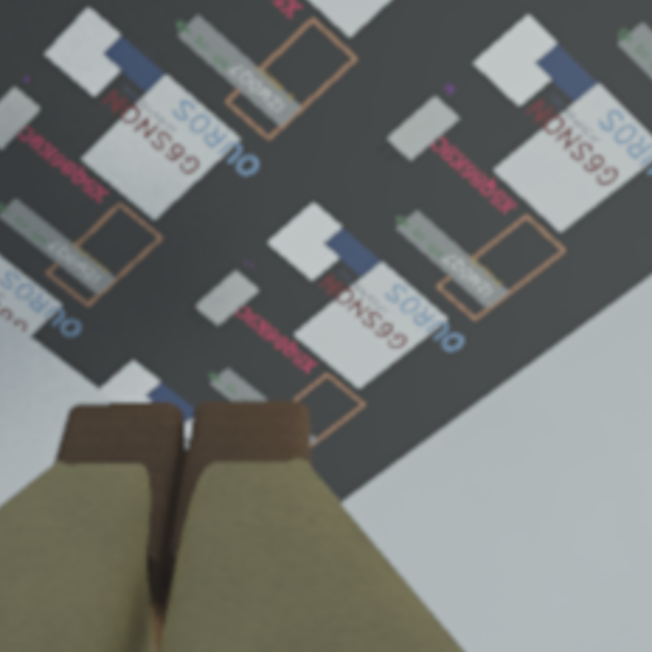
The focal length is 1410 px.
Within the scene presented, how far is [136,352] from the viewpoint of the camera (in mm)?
268

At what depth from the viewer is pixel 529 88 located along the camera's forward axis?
0.745ft

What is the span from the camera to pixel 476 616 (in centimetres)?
34.5

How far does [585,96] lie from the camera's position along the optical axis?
227 mm

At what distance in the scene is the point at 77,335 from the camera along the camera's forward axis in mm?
267
